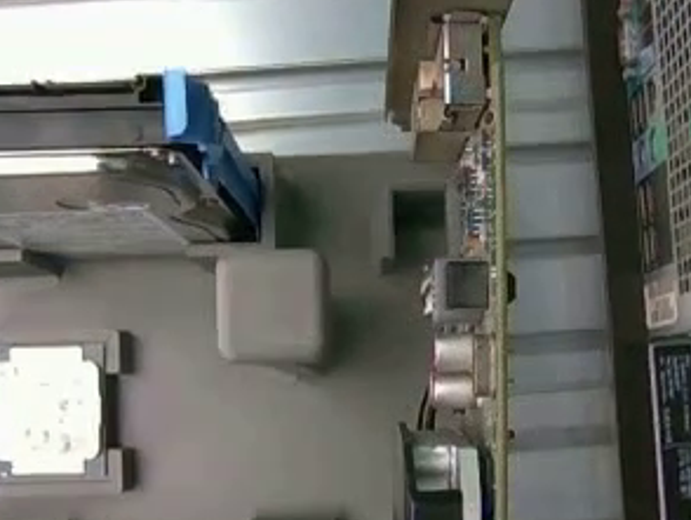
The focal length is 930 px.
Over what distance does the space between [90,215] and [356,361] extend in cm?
13.4

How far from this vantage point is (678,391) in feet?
1.186

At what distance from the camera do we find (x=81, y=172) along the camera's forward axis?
0.825ft

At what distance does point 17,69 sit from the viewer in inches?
16.19

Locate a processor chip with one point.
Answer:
(48, 408)

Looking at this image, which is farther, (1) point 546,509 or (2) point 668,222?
(1) point 546,509

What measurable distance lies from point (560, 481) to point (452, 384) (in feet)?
0.796

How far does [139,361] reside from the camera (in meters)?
0.386

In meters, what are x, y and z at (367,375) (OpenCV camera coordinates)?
(0.010, 0.048, 0.383)

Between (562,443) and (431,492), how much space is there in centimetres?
25.4

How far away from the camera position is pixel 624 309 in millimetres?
368

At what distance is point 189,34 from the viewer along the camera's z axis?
1.339 feet

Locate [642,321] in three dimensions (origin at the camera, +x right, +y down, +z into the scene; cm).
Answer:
(12.0, 2.5, 36.6)

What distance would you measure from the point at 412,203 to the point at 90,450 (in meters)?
0.159

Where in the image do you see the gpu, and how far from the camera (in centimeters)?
[466,394], 15.4 centimeters

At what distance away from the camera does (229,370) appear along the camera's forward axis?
1.264 ft

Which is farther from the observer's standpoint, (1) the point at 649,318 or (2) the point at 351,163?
(2) the point at 351,163

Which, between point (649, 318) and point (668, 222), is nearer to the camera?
point (668, 222)

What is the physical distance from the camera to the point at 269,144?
0.401 m
